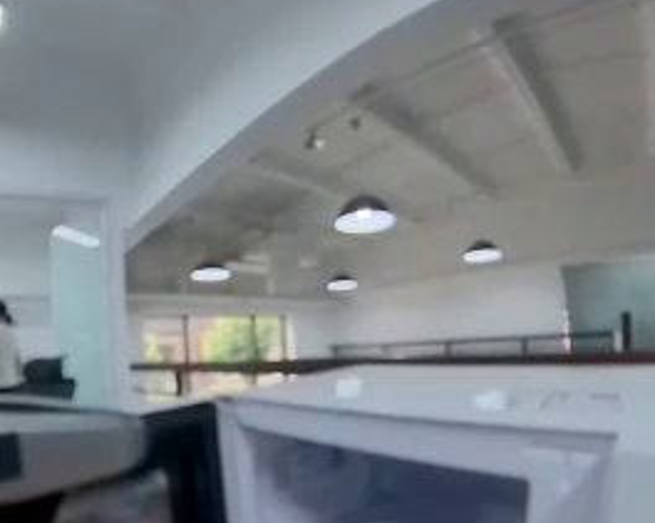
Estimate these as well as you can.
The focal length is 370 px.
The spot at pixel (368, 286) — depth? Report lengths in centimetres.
566.4 centimetres
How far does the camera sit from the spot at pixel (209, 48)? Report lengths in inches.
89.3 inches
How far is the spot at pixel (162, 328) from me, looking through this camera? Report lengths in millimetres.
4763 millimetres
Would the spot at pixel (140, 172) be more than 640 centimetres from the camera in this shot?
No
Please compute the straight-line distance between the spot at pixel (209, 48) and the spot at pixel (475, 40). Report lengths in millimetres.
2016 millimetres
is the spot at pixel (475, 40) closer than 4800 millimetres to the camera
Yes
